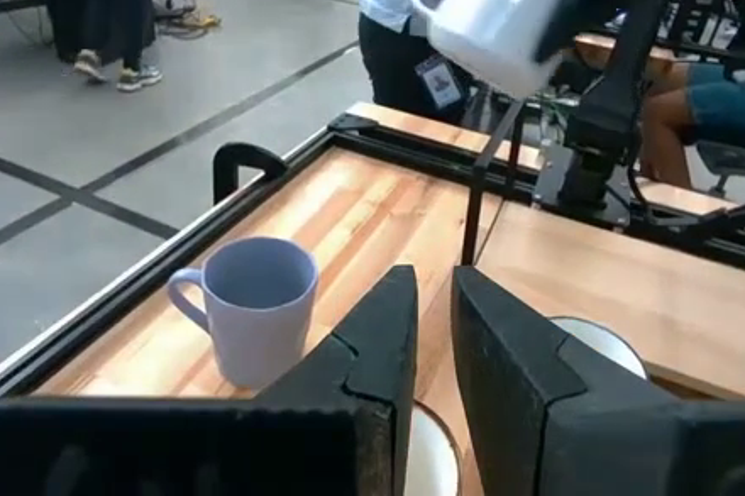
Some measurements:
Input: Operator here: in the gripper camera, should I jog up or down to aim at the white mug?
Output: up
Input: Sideways distance, fingertips to the white mug? [inches]
Output: right: 2.5
